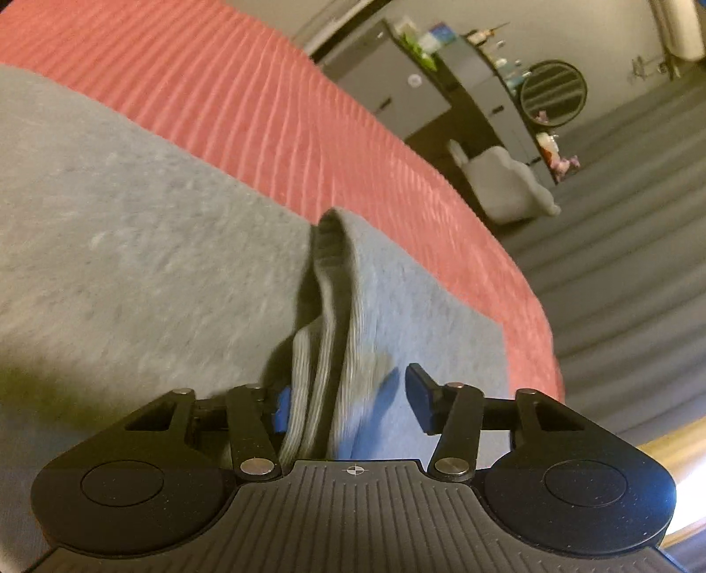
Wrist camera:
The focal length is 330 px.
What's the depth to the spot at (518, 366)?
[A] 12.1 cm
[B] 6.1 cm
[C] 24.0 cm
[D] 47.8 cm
[D] 47.8 cm
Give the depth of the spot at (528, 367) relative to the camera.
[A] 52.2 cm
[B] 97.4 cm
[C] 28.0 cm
[A] 52.2 cm
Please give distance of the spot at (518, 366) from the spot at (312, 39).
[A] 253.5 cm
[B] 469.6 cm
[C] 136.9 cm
[C] 136.9 cm
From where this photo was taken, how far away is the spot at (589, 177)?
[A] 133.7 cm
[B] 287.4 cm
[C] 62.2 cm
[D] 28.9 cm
[A] 133.7 cm
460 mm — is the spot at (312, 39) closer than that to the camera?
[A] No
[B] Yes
[A] No
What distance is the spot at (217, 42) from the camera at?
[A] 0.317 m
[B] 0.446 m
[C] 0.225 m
[C] 0.225 m
